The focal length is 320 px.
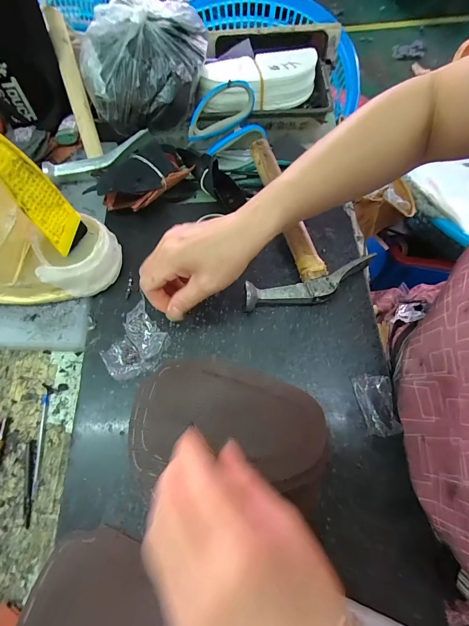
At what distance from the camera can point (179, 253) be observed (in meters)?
0.256

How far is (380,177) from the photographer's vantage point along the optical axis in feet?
1.048

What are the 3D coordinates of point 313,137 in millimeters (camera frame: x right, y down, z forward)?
(111, -248, 466)

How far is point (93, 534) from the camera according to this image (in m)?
0.252

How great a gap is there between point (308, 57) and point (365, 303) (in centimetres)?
34.7

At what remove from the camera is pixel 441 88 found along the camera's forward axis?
0.920 feet

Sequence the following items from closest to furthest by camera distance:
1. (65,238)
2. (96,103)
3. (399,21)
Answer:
(65,238) < (96,103) < (399,21)

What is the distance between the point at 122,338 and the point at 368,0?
228.0 cm

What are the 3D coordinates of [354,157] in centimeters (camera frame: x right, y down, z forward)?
(10.7, -14.0, 29.9)

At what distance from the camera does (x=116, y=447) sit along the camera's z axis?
0.284 metres

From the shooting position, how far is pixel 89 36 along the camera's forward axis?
1.215 feet

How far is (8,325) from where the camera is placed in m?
0.328

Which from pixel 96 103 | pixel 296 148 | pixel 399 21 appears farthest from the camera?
pixel 399 21

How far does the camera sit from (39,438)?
31.0 centimetres

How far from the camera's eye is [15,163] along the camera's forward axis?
265 millimetres

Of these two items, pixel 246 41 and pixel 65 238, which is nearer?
pixel 65 238

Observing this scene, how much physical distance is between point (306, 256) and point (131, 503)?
0.290 meters

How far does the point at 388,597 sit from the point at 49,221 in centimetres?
43.3

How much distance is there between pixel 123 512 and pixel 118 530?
0.013 m

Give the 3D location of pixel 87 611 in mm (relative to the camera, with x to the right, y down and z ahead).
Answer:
(-113, 229, 230)

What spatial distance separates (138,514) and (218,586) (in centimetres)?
15.8

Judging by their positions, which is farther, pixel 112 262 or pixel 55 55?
pixel 55 55

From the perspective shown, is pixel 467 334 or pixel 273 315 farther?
pixel 273 315
